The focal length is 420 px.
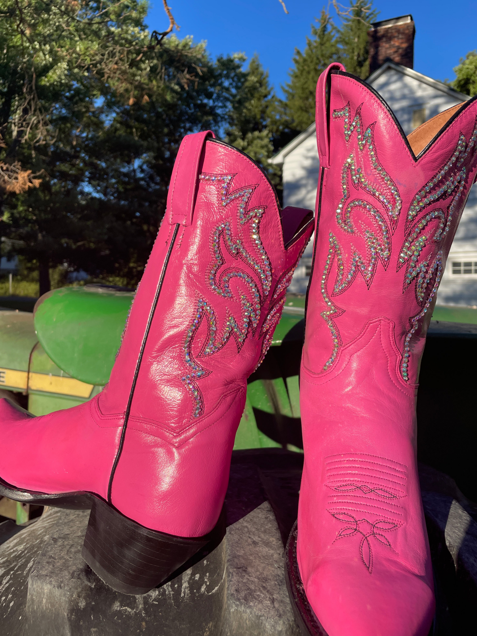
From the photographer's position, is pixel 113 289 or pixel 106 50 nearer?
pixel 113 289

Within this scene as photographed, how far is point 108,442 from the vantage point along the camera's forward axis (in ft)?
2.88

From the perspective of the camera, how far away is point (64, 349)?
1.43 meters

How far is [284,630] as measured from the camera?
0.72 m

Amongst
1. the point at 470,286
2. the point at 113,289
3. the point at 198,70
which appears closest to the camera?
the point at 113,289

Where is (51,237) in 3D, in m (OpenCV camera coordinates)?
(-5.44, -2.33, 12.09)

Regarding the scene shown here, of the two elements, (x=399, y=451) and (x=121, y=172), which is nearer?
(x=399, y=451)

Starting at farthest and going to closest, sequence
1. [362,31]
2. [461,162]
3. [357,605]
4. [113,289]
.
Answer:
[362,31] > [113,289] > [461,162] > [357,605]

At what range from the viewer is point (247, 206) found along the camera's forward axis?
83 centimetres

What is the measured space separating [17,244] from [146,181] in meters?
5.35

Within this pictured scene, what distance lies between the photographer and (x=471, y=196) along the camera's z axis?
373 inches

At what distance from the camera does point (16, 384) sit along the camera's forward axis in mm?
1888

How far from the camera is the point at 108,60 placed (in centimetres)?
533

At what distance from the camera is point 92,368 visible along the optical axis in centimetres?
141

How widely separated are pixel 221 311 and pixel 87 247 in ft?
47.1

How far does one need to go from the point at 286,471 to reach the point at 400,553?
66 cm

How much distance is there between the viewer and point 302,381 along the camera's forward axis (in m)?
1.01

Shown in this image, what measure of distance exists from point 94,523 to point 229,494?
39cm

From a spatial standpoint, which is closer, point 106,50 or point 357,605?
point 357,605

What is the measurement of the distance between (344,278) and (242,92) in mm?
18477

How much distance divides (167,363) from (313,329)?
0.34m

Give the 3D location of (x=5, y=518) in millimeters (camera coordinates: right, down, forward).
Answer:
(-1218, 1051, 2176)

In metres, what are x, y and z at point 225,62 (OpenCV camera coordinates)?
(-0.52, -9.94, 16.19)
